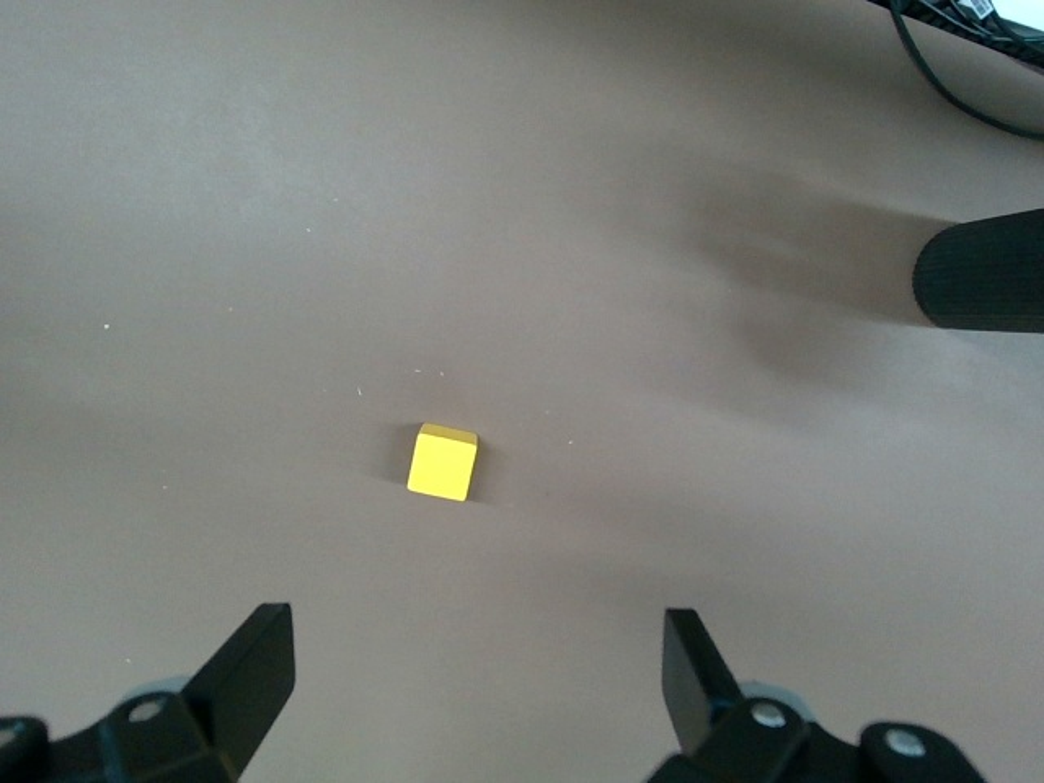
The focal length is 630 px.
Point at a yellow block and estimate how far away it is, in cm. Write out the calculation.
Position in the image: (444, 455)
Endpoints: (436, 494), (450, 429)
Apparent size = √((450 − 436)² + (494 − 429)²) = 66 px
Actual size ≈ 5.5 cm
Depth = focal length × actual size / apparent size = 630 × 5.5 / 66 = 52.5 cm
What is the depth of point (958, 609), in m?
0.62
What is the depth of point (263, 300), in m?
0.54
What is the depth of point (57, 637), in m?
0.57
